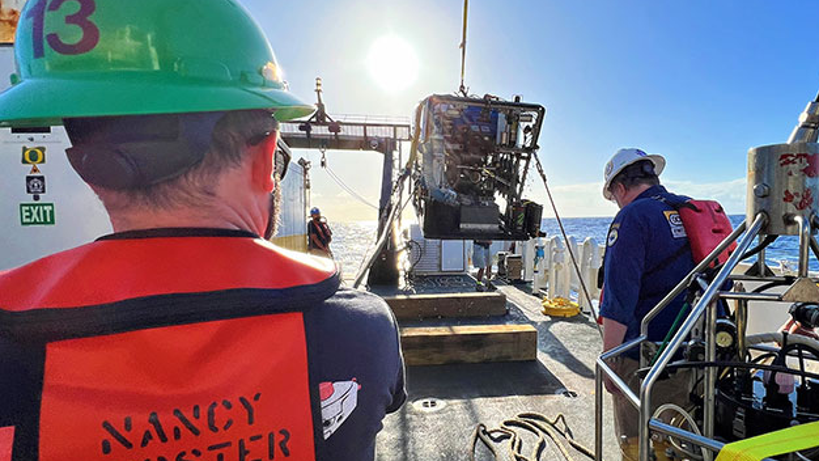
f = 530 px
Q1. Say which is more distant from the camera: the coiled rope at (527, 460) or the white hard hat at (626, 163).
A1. coiled rope

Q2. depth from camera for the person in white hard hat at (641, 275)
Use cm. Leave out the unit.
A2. 221.9

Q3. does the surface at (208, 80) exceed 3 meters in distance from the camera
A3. Nope

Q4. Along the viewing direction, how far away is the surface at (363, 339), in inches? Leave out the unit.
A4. 43.2

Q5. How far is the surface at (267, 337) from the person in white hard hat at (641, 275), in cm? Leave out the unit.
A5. 164.3

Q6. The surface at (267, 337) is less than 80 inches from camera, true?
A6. Yep

